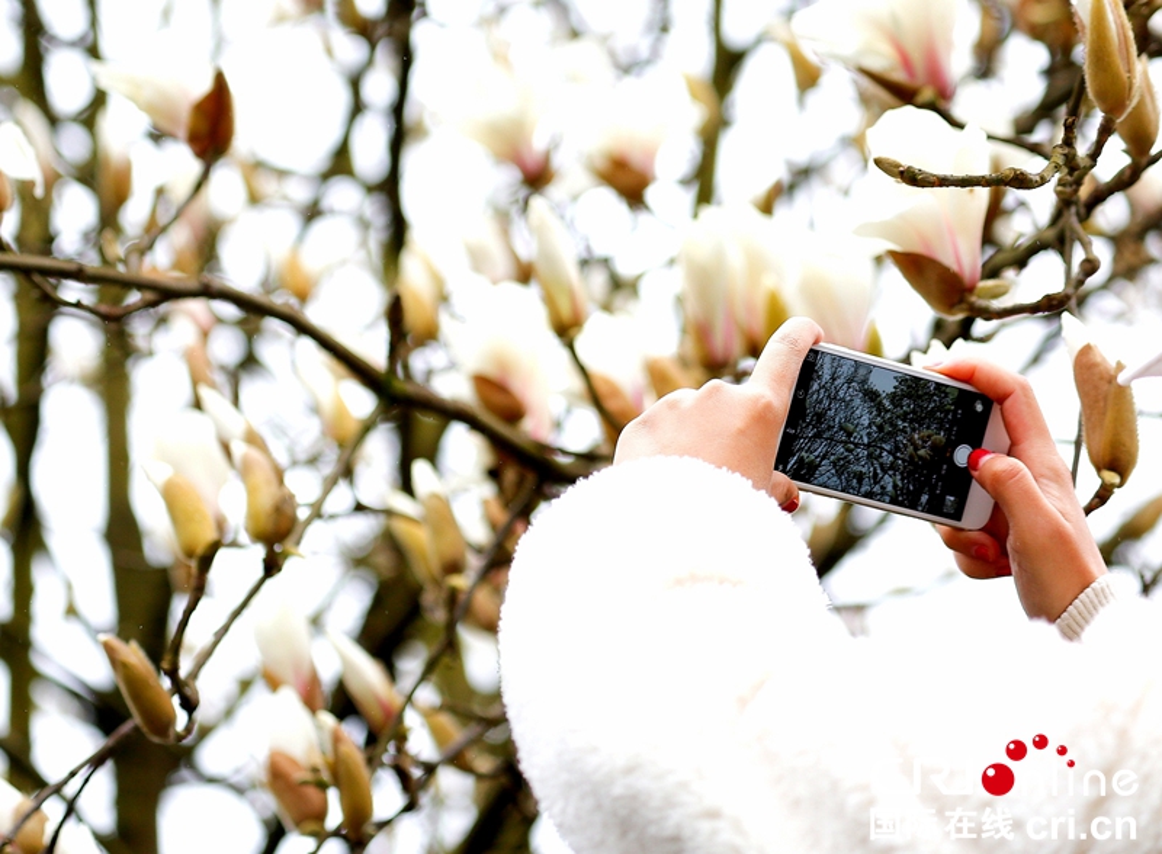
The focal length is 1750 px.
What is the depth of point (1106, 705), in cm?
67.5
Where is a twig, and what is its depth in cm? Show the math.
Pixel: (973, 179)
Edge pixels: (882, 172), (1063, 167)
Apparent size = √((1063 − 882)² + (172 − 167)²) = 181 px
Real size ≈ 8.3 cm
Distance = focal length × real size / apparent size = 1750 × 8.3 / 181 = 80.2 cm
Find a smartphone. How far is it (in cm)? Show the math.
Pixel: (888, 437)
Edge pixels: (792, 403), (1004, 452)
Apparent size = √((1004 − 792)² + (452 − 403)²) = 218 px
Real size ≈ 10.5 cm
Distance = focal length × real size / apparent size = 1750 × 10.5 / 218 = 84.3 cm
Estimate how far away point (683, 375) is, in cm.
106.7
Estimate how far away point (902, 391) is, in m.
0.846
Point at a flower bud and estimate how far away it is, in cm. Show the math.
Pixel: (1103, 407)
Edge pixels: (1072, 315), (1124, 482)
Apparent size = √((1124 − 1072)² + (482 − 315)²) = 175 px
Real size ≈ 8.4 cm
Distance = focal length × real size / apparent size = 1750 × 8.4 / 175 = 84.0 cm
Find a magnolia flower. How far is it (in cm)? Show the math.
Pixel: (930, 212)
Edge pixels: (915, 108), (947, 312)
Apparent size = √((947 − 915)² + (312 − 108)²) = 206 px
Real size ≈ 10.6 cm
Distance = focal length × real size / apparent size = 1750 × 10.6 / 206 = 90.0 cm
